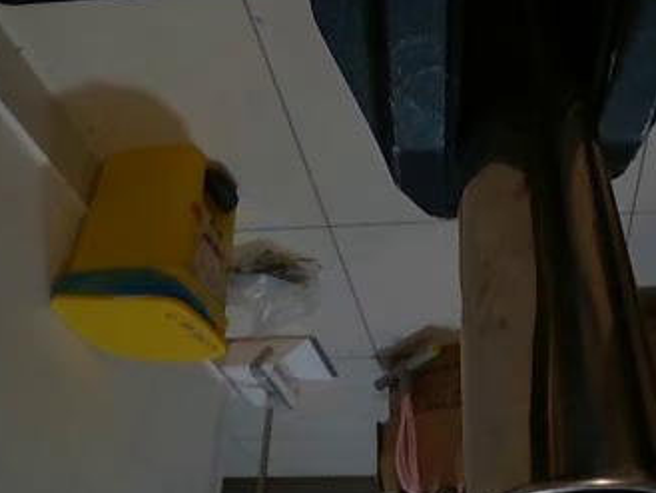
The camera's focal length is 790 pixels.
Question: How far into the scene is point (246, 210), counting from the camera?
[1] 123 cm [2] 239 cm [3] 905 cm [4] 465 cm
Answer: 1

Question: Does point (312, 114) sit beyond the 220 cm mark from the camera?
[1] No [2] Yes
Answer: 1

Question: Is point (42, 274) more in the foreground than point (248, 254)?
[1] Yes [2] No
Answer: 1

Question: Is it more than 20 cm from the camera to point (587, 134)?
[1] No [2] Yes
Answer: 1

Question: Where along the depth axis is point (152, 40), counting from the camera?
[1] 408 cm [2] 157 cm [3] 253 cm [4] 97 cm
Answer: 4

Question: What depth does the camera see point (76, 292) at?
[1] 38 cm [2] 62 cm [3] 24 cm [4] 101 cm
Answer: 4

